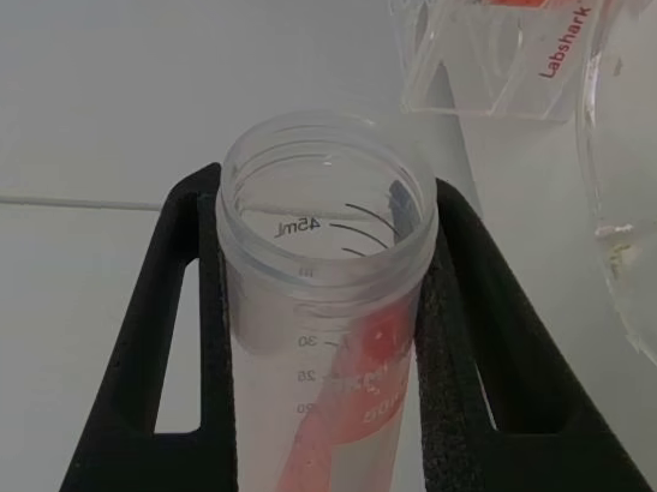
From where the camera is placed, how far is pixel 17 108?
439 millimetres

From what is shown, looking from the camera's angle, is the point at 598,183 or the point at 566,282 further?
the point at 566,282

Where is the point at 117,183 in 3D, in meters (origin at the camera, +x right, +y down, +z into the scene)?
(-0.118, -0.035, 0.423)

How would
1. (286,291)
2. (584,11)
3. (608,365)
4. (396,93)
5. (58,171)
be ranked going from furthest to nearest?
(396,93) > (58,171) > (608,365) > (584,11) > (286,291)

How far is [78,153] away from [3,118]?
5.1 centimetres

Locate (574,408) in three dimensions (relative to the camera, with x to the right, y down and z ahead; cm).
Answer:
(2.5, 1.7, 8.5)

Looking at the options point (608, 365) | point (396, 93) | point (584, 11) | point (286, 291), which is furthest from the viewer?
point (396, 93)

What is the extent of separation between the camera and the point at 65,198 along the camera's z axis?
41.1 cm

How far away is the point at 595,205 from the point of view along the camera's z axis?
0.335 m

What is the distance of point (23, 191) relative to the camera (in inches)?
16.06

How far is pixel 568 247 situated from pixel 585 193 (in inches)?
1.49

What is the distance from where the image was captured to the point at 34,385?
0.351 metres

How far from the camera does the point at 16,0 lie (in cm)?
48.9

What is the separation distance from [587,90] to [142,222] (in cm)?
22.9

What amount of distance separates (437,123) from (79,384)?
0.900 feet

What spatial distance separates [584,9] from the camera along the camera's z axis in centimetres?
30.2

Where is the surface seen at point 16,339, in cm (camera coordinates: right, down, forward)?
(-15.1, 4.5, 36.2)

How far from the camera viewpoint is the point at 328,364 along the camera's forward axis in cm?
11.9

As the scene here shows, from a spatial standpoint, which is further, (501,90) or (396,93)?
(396,93)

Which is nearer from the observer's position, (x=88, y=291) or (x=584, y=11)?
(x=584, y=11)

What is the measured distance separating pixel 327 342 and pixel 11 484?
26.6 cm

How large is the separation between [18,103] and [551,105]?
29.6 cm

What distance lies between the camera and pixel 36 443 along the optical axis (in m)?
0.337
